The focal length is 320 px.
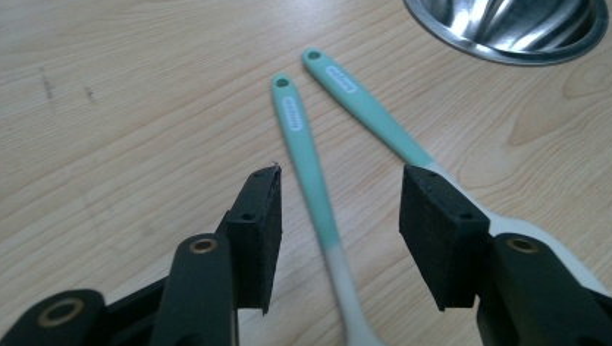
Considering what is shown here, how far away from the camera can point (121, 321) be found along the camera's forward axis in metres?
0.06

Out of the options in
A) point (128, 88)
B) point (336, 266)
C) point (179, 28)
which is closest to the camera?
point (336, 266)

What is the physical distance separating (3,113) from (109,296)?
0.446 ft

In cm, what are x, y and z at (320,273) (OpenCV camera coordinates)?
(0.7, 4.6, 14.6)

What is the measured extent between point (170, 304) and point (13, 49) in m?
0.26

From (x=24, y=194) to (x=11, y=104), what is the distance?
0.07 metres

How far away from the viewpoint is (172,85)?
0.20 m

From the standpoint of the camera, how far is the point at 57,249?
152 mm

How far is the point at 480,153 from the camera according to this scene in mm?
175

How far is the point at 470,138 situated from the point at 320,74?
9.4cm

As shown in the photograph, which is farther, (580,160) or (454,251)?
(580,160)

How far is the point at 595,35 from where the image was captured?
0.21 m

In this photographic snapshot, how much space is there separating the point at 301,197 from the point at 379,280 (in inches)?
2.14

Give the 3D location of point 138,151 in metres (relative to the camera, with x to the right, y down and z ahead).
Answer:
(-0.092, -0.012, 0.176)

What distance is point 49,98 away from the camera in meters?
0.19

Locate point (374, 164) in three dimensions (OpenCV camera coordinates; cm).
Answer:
(3.7, -0.4, 17.1)

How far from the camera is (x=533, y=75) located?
20.1 cm

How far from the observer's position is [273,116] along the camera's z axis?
0.19 meters

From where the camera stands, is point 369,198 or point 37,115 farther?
point 37,115

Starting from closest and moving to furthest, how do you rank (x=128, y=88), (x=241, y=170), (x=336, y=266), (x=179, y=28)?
(x=336, y=266) → (x=241, y=170) → (x=128, y=88) → (x=179, y=28)

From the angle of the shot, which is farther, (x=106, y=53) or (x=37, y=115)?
(x=106, y=53)

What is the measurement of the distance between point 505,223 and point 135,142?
20.0cm

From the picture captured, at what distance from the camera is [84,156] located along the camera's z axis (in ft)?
0.57
